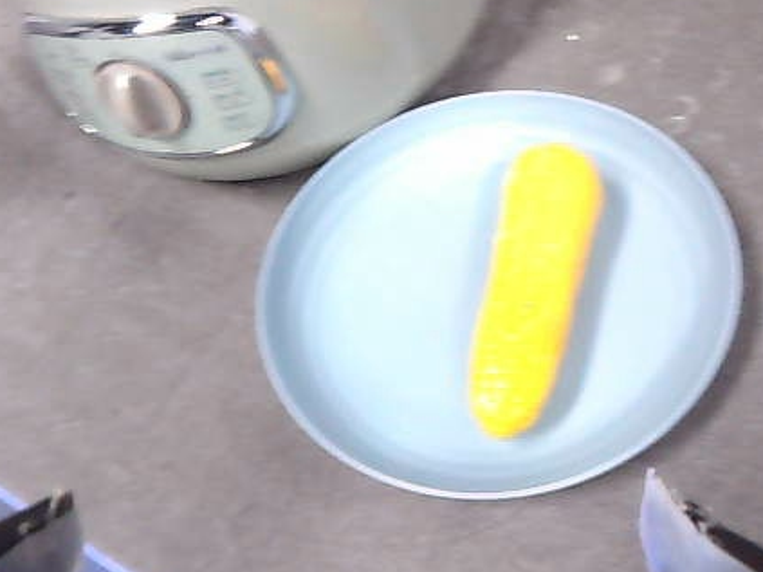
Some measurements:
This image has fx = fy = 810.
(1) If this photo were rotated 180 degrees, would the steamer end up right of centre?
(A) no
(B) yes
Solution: (B)
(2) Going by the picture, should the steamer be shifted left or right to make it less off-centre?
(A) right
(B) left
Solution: (A)
